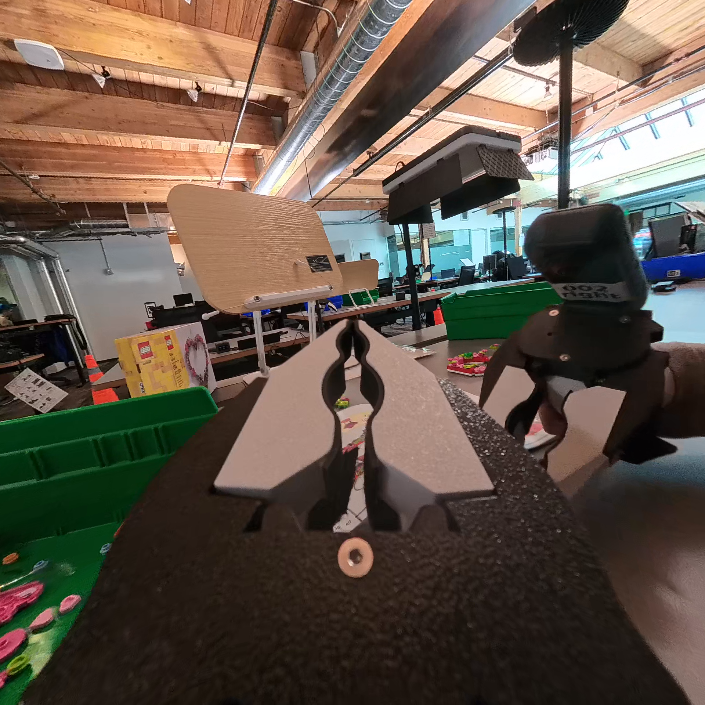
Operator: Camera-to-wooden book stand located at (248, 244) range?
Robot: 22.0 in.
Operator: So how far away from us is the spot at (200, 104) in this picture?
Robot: 148.3 in.
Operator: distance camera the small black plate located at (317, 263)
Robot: 26.8 in.
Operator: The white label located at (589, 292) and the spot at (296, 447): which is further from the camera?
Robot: The white label located at (589, 292).
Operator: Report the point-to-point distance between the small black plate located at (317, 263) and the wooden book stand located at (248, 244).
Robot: 6.6 in.
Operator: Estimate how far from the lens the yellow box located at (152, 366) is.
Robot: 15.3 in.
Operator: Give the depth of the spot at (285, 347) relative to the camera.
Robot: 70.7 in.
